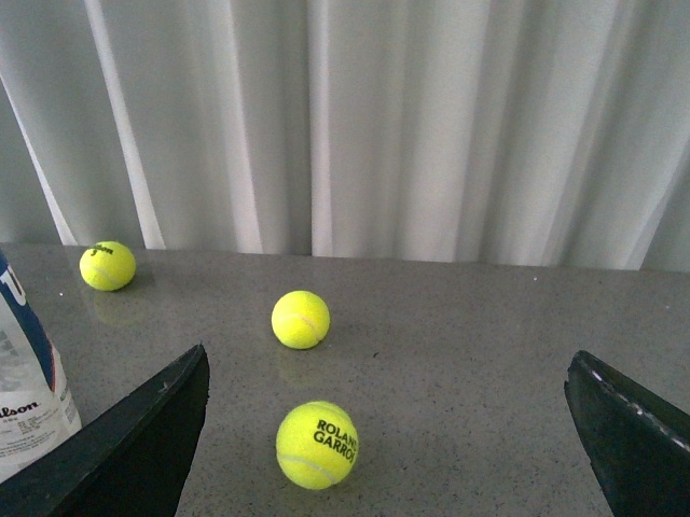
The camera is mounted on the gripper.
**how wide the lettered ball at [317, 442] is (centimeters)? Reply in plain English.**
About 6.3 cm, judging by the image.

